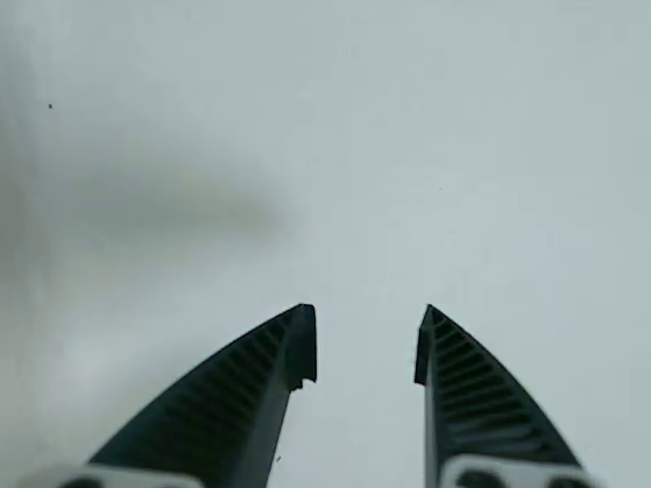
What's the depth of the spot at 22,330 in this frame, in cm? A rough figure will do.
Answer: 15 cm
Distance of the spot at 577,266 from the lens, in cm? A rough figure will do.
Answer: 19 cm
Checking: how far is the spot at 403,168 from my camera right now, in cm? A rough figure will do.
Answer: 17 cm
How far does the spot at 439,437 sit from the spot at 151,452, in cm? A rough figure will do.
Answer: 5 cm
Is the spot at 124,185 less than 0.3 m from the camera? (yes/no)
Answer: Yes
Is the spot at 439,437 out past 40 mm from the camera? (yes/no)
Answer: Yes
